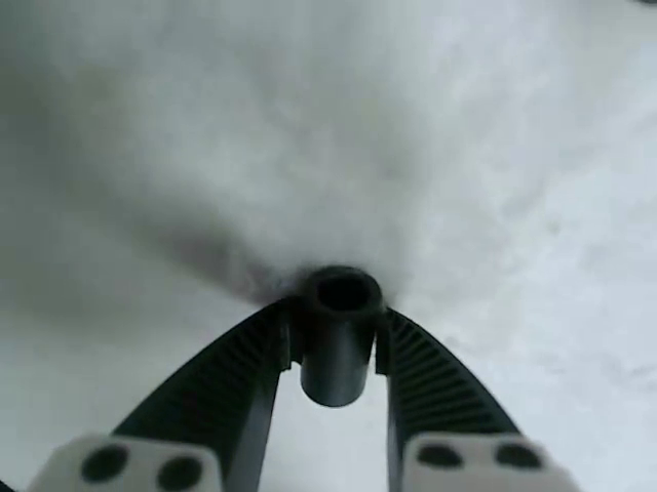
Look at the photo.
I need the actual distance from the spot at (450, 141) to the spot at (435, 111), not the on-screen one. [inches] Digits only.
0.4

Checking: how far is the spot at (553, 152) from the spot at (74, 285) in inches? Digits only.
5.5

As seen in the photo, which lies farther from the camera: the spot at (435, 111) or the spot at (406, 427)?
spot at (435, 111)

